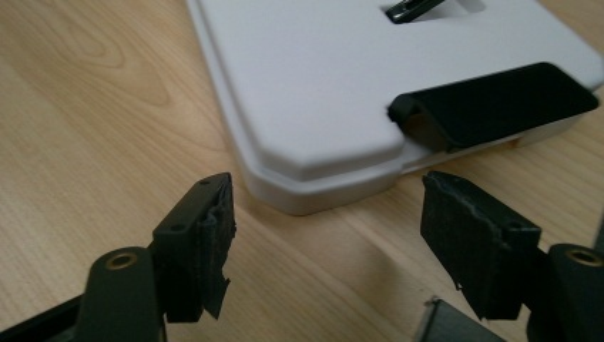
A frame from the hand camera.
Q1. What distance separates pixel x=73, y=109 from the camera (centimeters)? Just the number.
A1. 14.1

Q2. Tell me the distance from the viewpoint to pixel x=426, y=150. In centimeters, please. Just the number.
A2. 12.7

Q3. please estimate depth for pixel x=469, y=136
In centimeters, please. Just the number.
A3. 10.2

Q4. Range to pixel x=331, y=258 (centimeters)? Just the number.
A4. 11.9

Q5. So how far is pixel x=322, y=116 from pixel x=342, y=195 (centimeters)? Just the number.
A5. 3.2

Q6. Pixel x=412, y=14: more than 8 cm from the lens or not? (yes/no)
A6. yes

